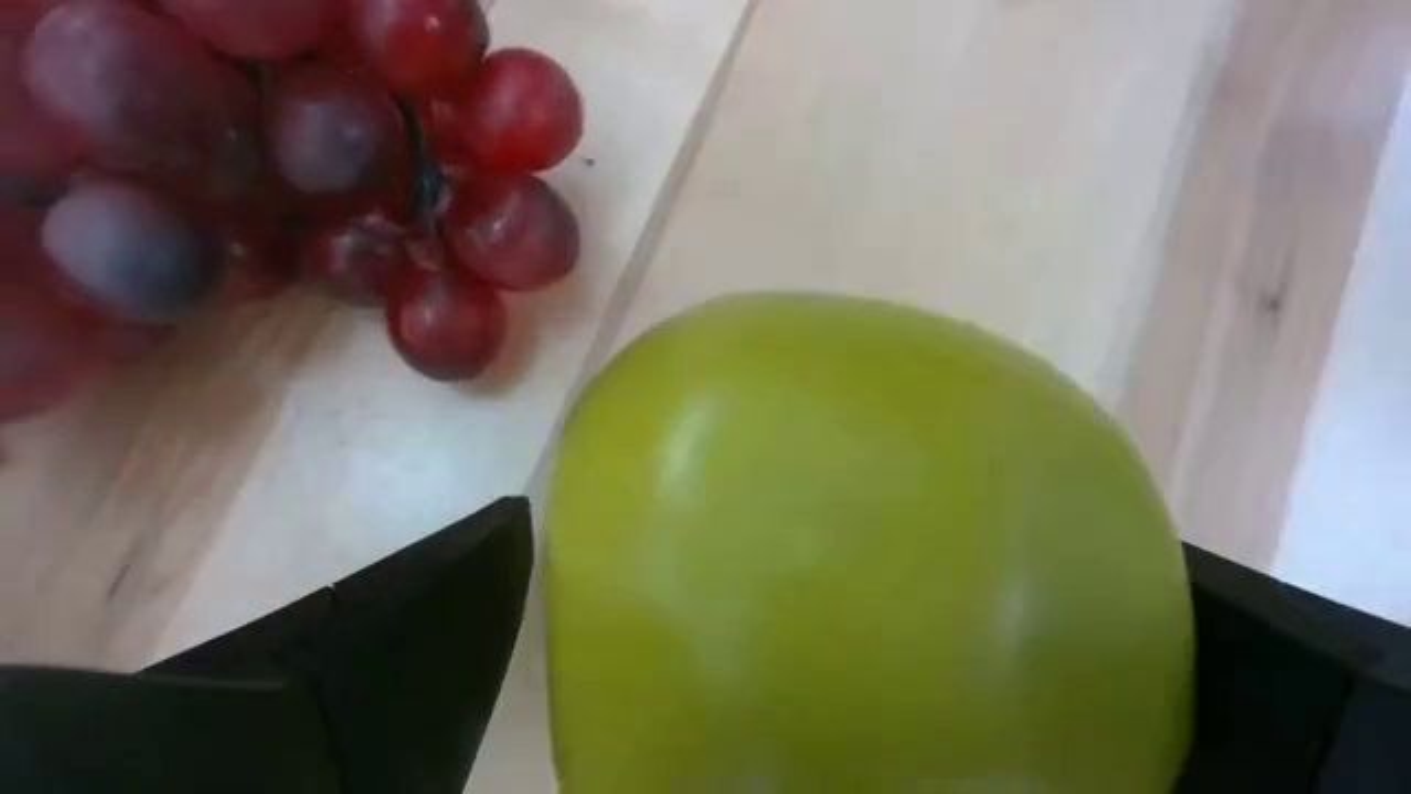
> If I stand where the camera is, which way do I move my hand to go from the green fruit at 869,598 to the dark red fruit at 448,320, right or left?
Left.
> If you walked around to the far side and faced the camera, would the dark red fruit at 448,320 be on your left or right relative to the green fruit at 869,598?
Right.
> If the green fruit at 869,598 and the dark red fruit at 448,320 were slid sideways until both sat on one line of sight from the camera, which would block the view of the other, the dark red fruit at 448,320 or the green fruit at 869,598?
The green fruit.
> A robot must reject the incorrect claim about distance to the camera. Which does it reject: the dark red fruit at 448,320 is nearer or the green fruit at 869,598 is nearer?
The dark red fruit is nearer.
